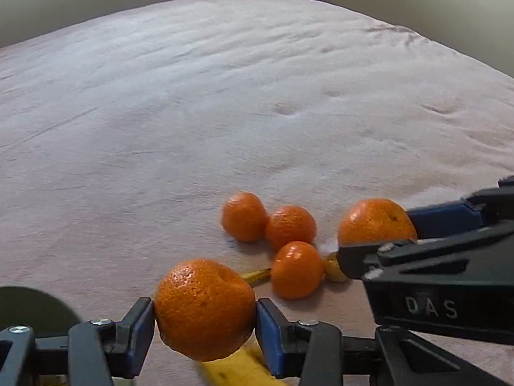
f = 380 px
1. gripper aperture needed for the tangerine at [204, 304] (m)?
Close to 0.041 m.
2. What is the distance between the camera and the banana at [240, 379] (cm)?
The depth is 23.5 cm.
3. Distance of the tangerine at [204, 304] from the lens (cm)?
About 13.7 cm.
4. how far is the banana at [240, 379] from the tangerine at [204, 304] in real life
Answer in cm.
My estimate is 12.7 cm.
